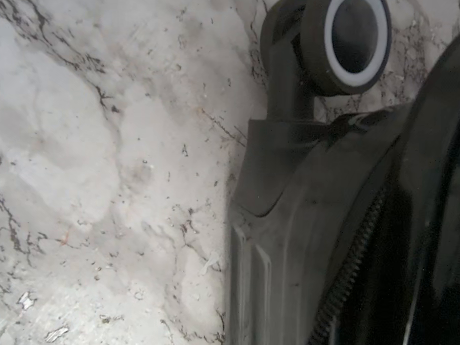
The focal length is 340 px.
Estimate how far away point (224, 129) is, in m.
0.198
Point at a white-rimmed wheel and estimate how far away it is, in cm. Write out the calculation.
Position in the image: (363, 22)
Edge pixels: (301, 36), (390, 31)
Span in the image = √((390 - 301)² + (36 - 31)²) = 89 px
True span ≈ 4.4 cm
Depth = focal length × true span / span in the image = 340 × 4.4 / 89 = 16.8 cm
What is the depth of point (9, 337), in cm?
16.7
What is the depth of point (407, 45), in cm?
24.6
